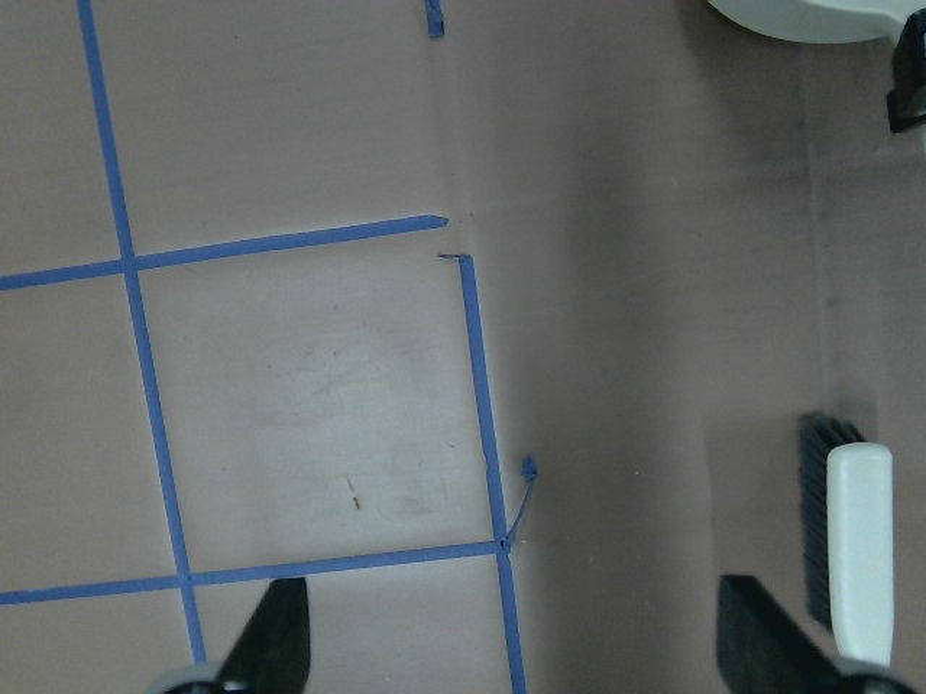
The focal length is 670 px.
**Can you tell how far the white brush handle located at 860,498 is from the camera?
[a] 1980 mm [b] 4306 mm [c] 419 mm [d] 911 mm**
[c]

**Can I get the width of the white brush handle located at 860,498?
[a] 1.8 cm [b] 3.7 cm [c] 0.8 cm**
[b]

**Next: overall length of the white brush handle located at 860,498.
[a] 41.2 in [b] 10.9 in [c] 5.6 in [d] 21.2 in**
[c]

